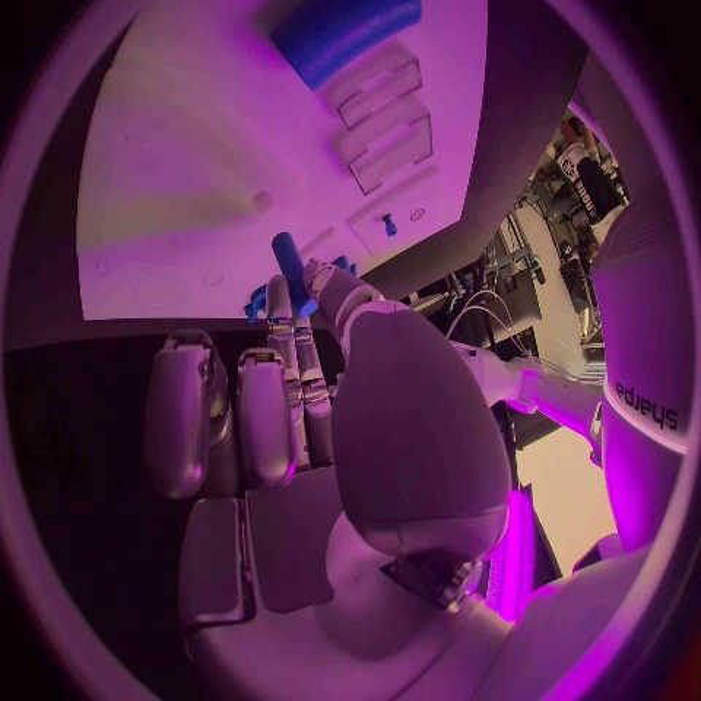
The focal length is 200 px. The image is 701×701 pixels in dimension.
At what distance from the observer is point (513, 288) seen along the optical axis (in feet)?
3.738

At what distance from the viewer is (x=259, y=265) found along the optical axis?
0.684 feet

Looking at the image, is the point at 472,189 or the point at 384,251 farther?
the point at 384,251

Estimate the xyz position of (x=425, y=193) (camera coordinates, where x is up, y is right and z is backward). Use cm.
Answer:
(14.6, 9.4, -19.0)

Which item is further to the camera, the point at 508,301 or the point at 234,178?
the point at 508,301

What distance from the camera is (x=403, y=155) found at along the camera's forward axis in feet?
0.403

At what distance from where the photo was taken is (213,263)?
0.168m

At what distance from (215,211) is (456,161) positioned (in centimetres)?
23.7

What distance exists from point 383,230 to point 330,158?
12.7cm

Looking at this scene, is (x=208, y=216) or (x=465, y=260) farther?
(x=465, y=260)

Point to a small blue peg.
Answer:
(286, 263)

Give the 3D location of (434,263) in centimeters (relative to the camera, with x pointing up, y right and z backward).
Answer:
(18.5, 23.9, -47.3)

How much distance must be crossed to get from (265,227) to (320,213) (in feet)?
0.182

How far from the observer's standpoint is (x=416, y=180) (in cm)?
16.8

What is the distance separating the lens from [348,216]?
0.648ft

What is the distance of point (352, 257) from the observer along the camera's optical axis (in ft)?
0.902

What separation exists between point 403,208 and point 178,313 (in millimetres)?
303

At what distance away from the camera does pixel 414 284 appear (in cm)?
57.4
